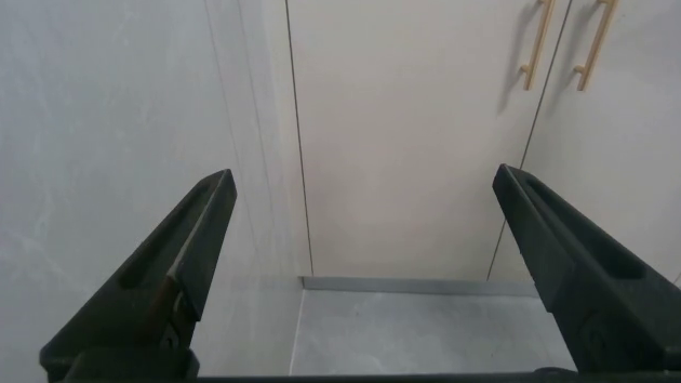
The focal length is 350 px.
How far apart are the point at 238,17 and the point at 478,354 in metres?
0.80

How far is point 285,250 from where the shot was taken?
68.7cm

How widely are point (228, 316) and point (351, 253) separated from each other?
401 mm

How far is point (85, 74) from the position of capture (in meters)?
0.19

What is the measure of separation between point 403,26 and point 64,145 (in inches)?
17.85

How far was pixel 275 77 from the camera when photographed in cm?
54.5

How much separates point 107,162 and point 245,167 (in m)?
0.24

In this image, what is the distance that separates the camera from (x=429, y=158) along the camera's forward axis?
630 millimetres

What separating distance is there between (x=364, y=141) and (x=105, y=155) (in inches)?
17.81

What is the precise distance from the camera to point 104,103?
202mm

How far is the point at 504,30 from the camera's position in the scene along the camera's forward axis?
0.51 m

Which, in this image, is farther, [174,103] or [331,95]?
[331,95]

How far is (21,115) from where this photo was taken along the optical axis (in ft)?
0.50

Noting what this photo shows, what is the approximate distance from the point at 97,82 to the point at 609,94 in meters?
0.67

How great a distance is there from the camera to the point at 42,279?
0.542ft

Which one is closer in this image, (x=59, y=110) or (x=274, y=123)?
(x=59, y=110)

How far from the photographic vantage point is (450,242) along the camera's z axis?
0.74 meters

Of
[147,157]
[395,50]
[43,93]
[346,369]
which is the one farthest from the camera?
[346,369]

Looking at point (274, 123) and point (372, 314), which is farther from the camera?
point (372, 314)

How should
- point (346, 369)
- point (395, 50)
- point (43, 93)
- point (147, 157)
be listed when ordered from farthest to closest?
point (346, 369)
point (395, 50)
point (147, 157)
point (43, 93)

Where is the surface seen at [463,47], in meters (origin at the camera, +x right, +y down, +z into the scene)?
(0.181, -0.214, 0.519)

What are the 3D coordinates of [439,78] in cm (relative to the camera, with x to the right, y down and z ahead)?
(15.3, -17.6, 54.6)

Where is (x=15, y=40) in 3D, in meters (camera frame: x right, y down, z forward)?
(-0.140, -0.065, 0.150)
